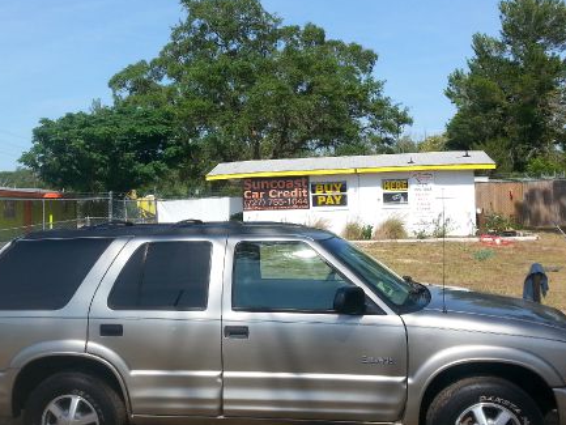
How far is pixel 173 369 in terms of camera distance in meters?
4.79

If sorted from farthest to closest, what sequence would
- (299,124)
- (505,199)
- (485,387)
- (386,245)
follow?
(299,124), (505,199), (386,245), (485,387)

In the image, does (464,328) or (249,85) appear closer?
(464,328)

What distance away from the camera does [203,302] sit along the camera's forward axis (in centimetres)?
485

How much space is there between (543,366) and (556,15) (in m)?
45.7

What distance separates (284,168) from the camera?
85.2 feet

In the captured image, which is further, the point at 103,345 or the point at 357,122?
the point at 357,122

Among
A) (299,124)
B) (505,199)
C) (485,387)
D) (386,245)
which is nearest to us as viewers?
(485,387)

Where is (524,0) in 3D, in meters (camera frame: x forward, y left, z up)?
(45.95, -15.05, 13.24)

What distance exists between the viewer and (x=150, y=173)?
33389 millimetres

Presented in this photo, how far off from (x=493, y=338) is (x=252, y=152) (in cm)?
3466

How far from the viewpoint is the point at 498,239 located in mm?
21362

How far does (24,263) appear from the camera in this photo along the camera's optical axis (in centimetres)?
512

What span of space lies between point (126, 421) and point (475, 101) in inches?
1681

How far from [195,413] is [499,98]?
41759 mm

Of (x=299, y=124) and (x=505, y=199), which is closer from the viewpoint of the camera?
(x=505, y=199)

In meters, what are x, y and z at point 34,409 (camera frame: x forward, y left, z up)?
(4.82, 1.69, -1.35)

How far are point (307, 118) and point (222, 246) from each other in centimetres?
3327

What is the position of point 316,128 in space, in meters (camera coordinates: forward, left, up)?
(38.57, -1.80, 4.47)

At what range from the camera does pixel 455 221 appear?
24227 mm

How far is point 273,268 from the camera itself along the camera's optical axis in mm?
5639

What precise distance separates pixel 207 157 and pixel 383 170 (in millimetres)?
16339

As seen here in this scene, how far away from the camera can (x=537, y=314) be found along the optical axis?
16.6 feet
